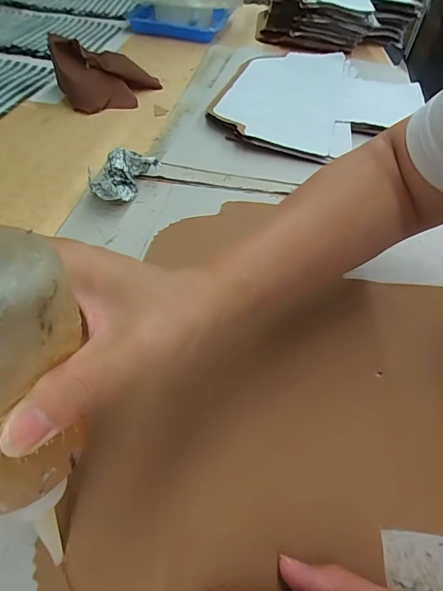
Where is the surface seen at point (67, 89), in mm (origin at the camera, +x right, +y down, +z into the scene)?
(-227, -304, 570)

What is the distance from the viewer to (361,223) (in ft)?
0.881

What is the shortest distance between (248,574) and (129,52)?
36.28 inches

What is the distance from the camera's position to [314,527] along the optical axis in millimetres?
222

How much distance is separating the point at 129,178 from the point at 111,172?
0.022m

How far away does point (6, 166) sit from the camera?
17.92 inches

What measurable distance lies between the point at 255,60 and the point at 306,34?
0.159 meters

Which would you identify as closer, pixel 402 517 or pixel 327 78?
pixel 402 517

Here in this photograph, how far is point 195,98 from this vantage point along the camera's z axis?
630mm

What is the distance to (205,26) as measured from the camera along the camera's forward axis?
827mm

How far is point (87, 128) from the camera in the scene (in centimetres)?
53.1

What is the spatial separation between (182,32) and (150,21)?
0.230 feet

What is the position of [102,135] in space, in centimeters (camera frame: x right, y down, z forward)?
(-16.3, -21.9, 52.7)

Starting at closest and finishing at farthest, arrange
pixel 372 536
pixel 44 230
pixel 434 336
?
pixel 372 536, pixel 434 336, pixel 44 230

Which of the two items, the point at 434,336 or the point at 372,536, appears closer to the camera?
the point at 372,536

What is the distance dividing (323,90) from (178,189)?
417 millimetres

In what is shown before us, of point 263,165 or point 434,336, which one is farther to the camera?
point 263,165

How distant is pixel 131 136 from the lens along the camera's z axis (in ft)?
1.758

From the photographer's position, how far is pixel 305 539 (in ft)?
0.713

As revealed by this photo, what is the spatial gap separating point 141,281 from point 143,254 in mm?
215

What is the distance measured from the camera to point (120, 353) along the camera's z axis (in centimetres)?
14.6

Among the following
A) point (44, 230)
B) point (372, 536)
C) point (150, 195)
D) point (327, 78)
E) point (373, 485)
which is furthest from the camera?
point (327, 78)

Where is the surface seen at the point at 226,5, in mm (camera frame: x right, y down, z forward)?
(11, -612, 818)
